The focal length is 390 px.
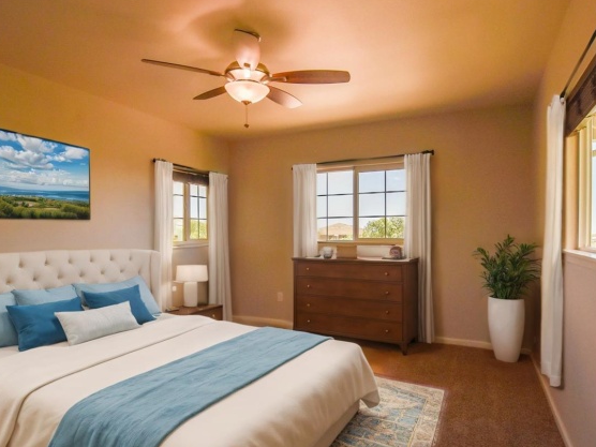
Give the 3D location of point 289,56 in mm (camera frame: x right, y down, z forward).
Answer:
(-72, -1273, 3066)

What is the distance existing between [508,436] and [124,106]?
4.45 metres

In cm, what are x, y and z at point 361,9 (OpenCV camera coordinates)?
(38, -131, 250)

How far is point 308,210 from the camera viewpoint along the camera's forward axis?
5.27m

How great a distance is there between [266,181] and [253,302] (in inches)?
70.5

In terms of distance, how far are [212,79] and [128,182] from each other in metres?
1.52

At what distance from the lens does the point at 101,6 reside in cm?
237

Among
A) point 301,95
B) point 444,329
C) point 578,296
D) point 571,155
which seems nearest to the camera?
point 578,296

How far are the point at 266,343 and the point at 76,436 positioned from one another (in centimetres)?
132

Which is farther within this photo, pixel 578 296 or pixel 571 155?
pixel 571 155

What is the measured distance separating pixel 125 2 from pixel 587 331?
313 centimetres

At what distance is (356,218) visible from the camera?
5219mm

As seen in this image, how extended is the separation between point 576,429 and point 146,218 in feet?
13.5

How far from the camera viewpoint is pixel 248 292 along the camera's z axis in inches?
228

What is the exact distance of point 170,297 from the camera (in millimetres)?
4556

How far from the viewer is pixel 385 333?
171 inches

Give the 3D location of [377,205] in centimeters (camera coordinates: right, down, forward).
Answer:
(100, -22, 510)

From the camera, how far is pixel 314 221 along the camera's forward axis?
17.3 feet

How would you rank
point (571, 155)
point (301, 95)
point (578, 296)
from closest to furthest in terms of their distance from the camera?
point (578, 296) < point (571, 155) < point (301, 95)

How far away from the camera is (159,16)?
2.47m

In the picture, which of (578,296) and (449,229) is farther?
(449,229)

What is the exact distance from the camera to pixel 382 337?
4.37 meters

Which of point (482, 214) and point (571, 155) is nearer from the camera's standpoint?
point (571, 155)
